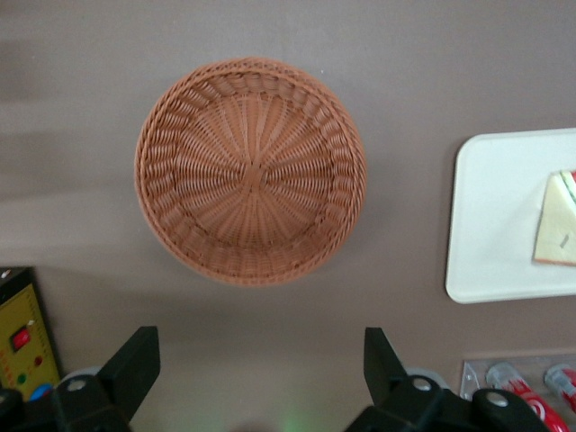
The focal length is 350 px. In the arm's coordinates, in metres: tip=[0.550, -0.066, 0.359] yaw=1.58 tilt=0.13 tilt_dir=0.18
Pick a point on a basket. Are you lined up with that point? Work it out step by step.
Basket: pixel (250, 162)
Going straight down, the gripper lands at: (274, 188)
Gap right in the picture: about -0.033 m
Gap up in the picture: about 0.037 m
Picture right, in the arm's axes = (cos(yaw), sin(yaw)) = (cos(1.58), sin(1.58)) = (-0.009, 1.000)
Picture up, in the arm's axes = (-sin(yaw), cos(yaw)) = (-1.000, -0.009)
Move = gap right * picture right + gap up * picture up = -0.033 * (-0.009, 1.000) + 0.037 * (-1.000, -0.009) = (-0.037, -0.033) m
New position = tip + move = (0.550, -0.066) + (-0.037, -0.033) = (0.513, -0.099) m
Length of the move = sqrt((-0.037)^2 + (-0.033)^2) = 0.050 m
Lined up (within 0.02 m)? 0.050 >= 0.02, so no
